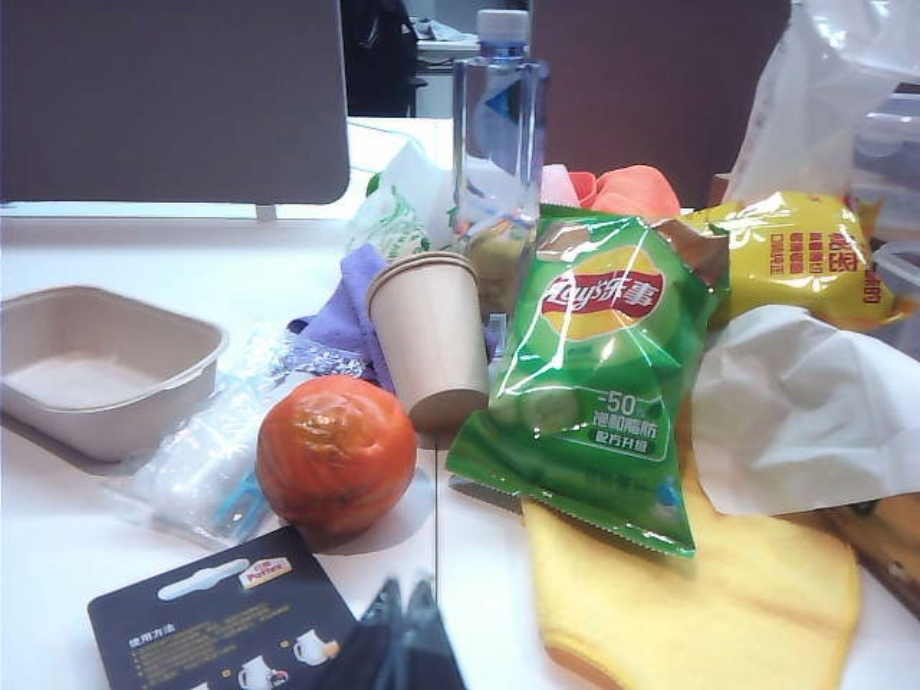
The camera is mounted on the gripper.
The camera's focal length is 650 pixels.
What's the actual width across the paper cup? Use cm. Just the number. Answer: 6.4
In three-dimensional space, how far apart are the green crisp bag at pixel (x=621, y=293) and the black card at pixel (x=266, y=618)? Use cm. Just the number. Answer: 22.4
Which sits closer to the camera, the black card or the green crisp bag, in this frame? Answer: black card
